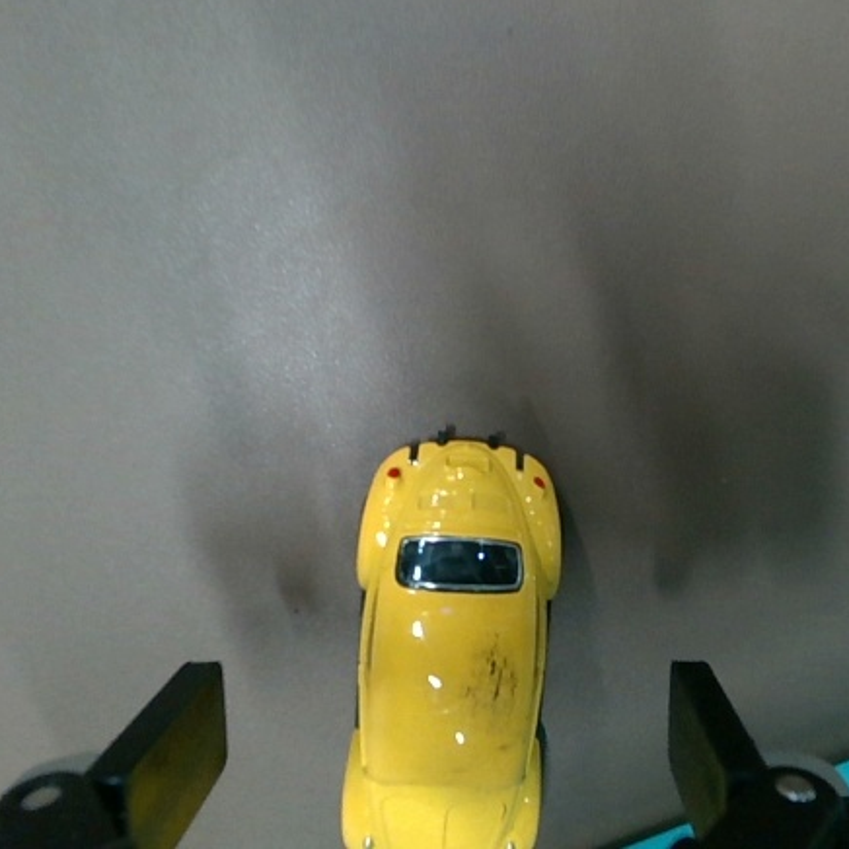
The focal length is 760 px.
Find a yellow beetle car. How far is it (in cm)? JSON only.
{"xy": [458, 546], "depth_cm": 15.0}
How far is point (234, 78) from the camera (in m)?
0.165
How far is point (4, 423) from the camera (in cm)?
17.4
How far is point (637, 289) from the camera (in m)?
0.174
